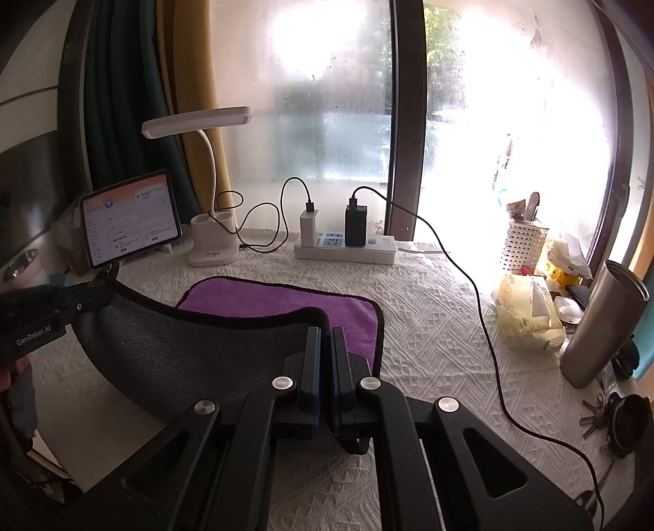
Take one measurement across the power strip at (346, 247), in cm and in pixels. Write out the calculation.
Physical span ~ 18.7 cm
Opposite edges: (295, 244), (396, 250)
Span in pixels = sqrt((396 - 295)**2 + (250 - 244)**2) = 101 px
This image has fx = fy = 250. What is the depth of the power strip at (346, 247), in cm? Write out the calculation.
Distance from the camera = focal length * physical span / span in pixels = 250 * 18.7 / 101 = 46.3 cm
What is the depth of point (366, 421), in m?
0.07
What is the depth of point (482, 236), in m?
0.52
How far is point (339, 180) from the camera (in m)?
0.62
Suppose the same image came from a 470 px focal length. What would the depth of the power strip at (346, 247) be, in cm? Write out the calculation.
Distance from the camera = focal length * physical span / span in pixels = 470 * 18.7 / 101 = 87.0 cm
